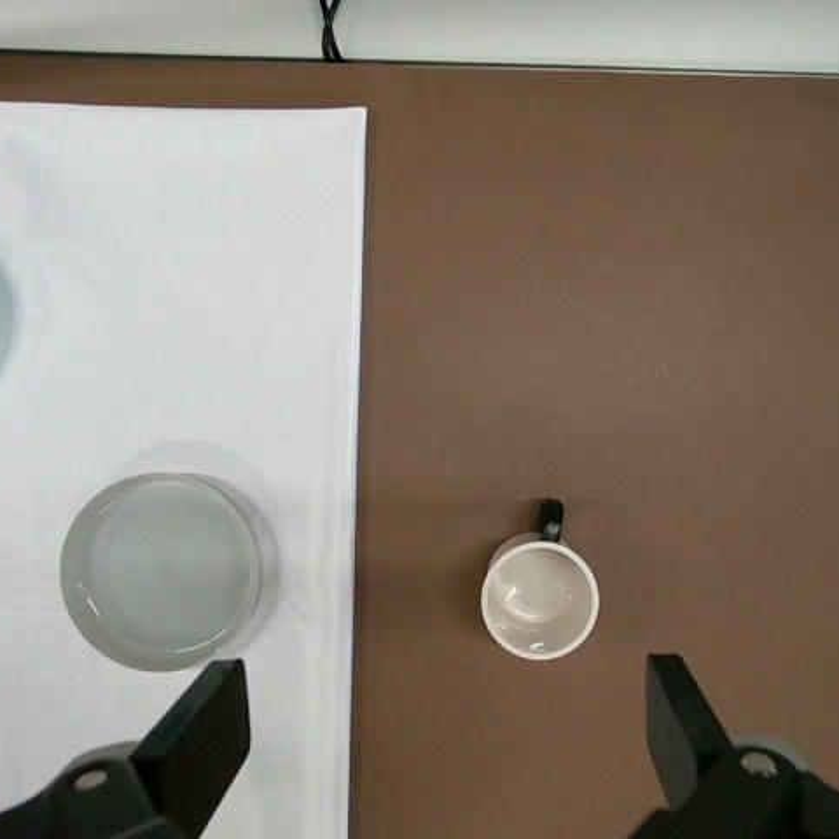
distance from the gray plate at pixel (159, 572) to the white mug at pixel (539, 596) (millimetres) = 359
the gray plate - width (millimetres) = 193
